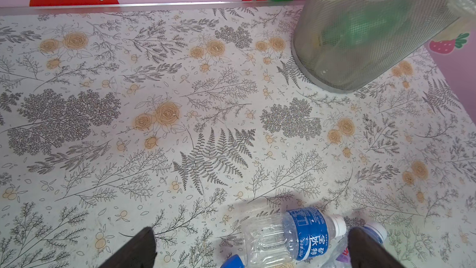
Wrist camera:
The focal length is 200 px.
Should the camera swing right or left to carry the white cap at <337, 218> away from the centre of the view? Answer: Left.
For a grab at the centre of this view, which way should the robot correct to get the white cap at <337, 218>, left or right? Answer: Right.
